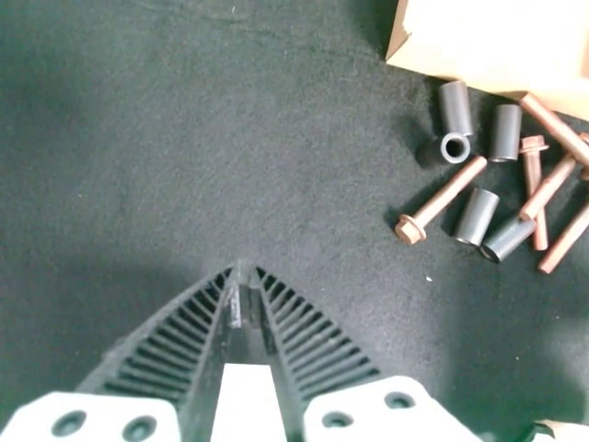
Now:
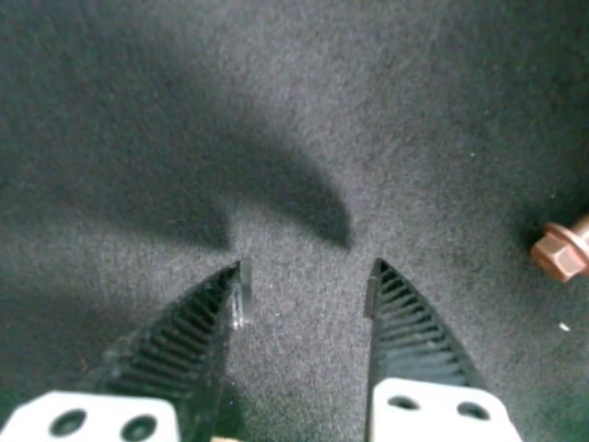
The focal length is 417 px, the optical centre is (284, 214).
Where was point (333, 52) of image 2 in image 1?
[285, 142]
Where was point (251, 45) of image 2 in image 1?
[248, 140]
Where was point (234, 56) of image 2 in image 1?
[240, 145]
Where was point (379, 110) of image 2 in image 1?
[309, 167]
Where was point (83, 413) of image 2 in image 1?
on the gripper
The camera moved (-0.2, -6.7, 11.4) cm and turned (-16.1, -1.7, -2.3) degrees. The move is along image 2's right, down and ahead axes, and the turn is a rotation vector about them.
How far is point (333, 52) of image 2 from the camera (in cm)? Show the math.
In image 1: (285, 142)
Lens distortion: small
Corrected for the turn = (285, 142) rotated by (16.1, 1.7, 2.3) degrees = (304, 12)
Disparity in y = 12 - 52 = -40 px
Pixels from centre = 12 - 214 = -202 px
Depth = (focal length * move down - pixels from centre * move ahead) / disparity = (417 * (-6.7) - (-202) * 11.4) / (-40) = (-2793.9 - (-2302.8)) / (-40) = -491.1 / (-40) = 12.3 cm
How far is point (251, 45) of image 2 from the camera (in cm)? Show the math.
In image 1: (248, 140)
Lens distortion: small
Corrected for the turn = (248, 140) rotated by (16.1, 1.7, 2.3) degrees = (263, 8)
Disparity in y = 8 - 45 = -37 px
Pixels from centre = 8 - 214 = -206 px
Depth = (focal length * move down - pixels from centre * move ahead) / disparity = (417 * (-6.7) - (-206) * 11.4) / (-37) = (-2793.9 - (-2348.4)) / (-37) = -445.5 / (-37) = 12.0 cm
